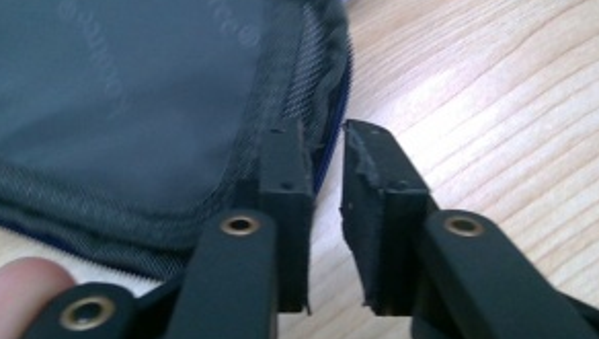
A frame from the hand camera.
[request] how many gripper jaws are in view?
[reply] Two
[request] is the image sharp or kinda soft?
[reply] Somewhat soft and blurry
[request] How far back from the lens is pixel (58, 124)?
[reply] 13.2 centimeters.
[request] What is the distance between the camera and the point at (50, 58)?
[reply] 13.6 centimeters.
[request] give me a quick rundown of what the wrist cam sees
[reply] A dark fabric case or pouch with a zippered edge lies on a light wood-grain surface. Two black gripper jaws with brass-coloured pivots reach in from the bottom, near the edge of the fabric. A bit of a fingertip shows at the lower left.
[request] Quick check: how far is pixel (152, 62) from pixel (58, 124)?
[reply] 3.5 centimeters.
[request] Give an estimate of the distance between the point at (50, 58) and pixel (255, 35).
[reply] 6.6 centimeters.
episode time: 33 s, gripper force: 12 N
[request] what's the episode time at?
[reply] 33 s
